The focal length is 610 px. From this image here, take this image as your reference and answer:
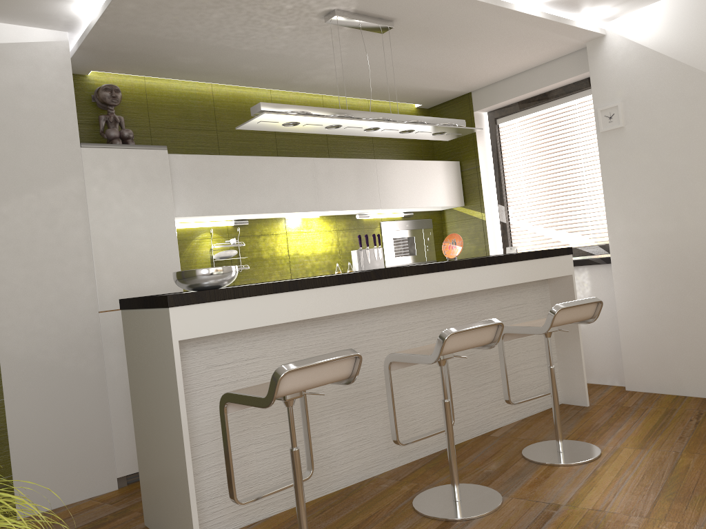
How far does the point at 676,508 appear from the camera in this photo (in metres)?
2.57

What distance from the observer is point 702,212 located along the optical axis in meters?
4.11

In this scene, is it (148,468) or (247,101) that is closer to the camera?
(148,468)

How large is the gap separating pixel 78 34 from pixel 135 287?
1.57 meters

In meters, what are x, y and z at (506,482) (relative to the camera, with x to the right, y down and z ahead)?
(0.77, 1.10, 3.07)

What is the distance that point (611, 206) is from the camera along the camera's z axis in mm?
4613

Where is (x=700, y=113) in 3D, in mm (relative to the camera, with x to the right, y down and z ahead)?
(2312, -1001, 4063)

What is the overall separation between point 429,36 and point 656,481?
3.01 metres

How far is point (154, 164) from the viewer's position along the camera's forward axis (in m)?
3.92

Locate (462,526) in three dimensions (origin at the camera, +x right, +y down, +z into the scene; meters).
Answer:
(0.47, 1.13, 2.63)

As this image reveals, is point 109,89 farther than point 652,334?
No

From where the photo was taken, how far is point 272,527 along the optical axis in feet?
9.31

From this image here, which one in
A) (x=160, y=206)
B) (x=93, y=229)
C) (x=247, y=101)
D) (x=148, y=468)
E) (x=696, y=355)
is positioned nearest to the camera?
(x=148, y=468)

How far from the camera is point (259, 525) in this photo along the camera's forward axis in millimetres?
2887

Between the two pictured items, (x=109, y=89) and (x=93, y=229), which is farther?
(x=109, y=89)

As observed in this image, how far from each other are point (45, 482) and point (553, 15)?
169 inches

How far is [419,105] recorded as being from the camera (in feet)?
19.7

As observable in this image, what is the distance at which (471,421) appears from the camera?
388 cm

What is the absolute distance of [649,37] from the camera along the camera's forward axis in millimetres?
4287

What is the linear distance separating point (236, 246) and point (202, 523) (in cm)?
239

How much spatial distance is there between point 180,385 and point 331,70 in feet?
9.63

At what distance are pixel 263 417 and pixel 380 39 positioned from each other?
2.61 meters

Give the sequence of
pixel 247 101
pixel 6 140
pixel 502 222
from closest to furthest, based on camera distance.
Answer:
1. pixel 6 140
2. pixel 247 101
3. pixel 502 222
